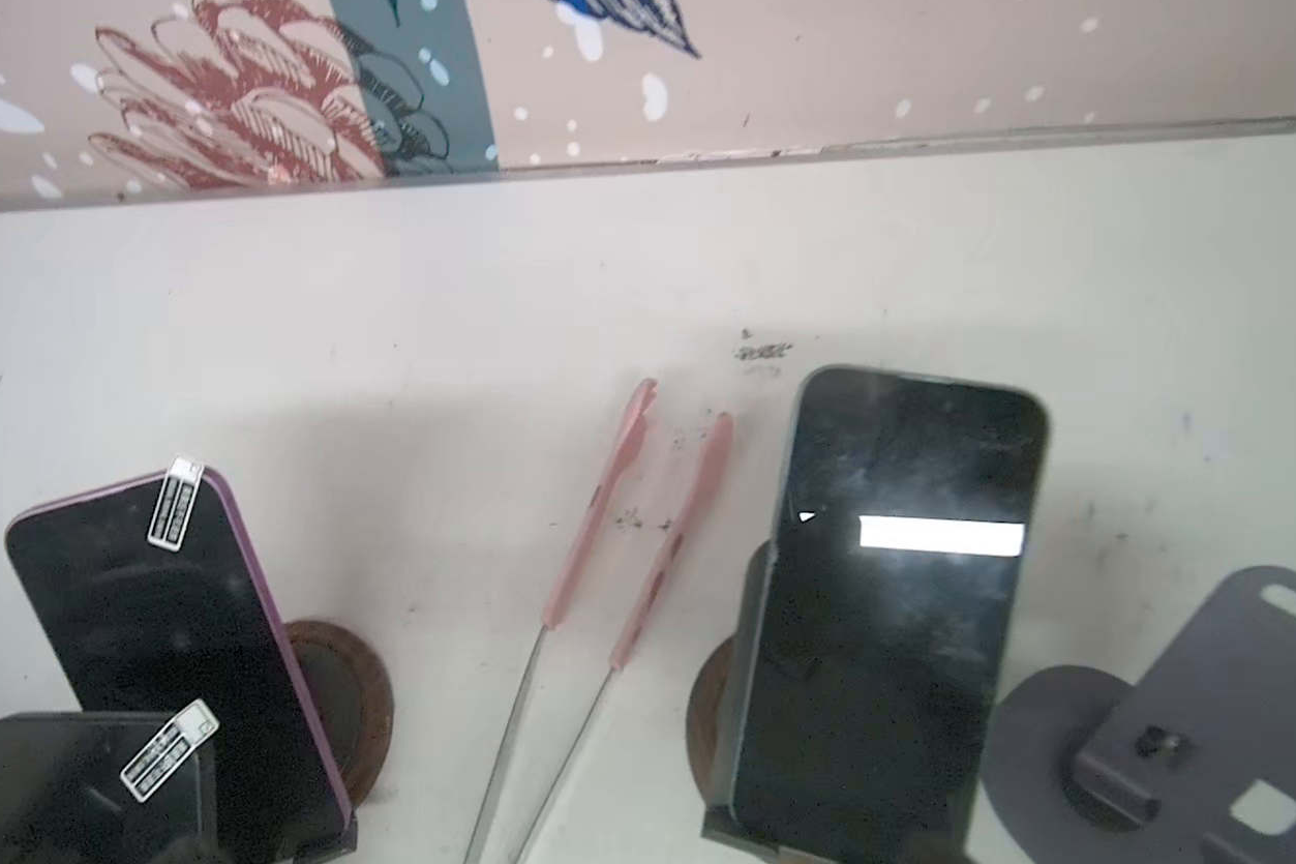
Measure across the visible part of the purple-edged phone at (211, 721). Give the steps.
Real size ≈ 14.5 cm
Edges: (103, 489), (277, 862)
Apparent size = √((277 - 103)² + (862 - 489)²) = 412 px
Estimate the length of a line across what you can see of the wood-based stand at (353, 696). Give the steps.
Real size ≈ 7.0 cm
Edges: (325, 620), (381, 769)
Apparent size = √((381 - 325)² + (769 - 620)²) = 159 px
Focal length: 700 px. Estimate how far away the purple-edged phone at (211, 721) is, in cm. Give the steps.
Distance from the camera = focal length · real size / apparent size = 700 · 14.5 / 412 = 24.6 cm
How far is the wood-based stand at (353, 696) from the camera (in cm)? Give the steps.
Distance from the camera = focal length · real size / apparent size = 700 · 7.0 / 159 = 30.8 cm
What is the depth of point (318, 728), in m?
0.258
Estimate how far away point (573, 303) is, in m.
0.418
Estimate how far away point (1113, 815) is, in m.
0.266
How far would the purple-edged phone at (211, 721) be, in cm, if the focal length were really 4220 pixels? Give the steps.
Distance from the camera = focal length · real size / apparent size = 4220 · 14.5 / 412 = 148.5 cm
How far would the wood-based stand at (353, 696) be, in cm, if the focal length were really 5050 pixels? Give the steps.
Distance from the camera = focal length · real size / apparent size = 5050 · 7.0 / 159 = 222.3 cm
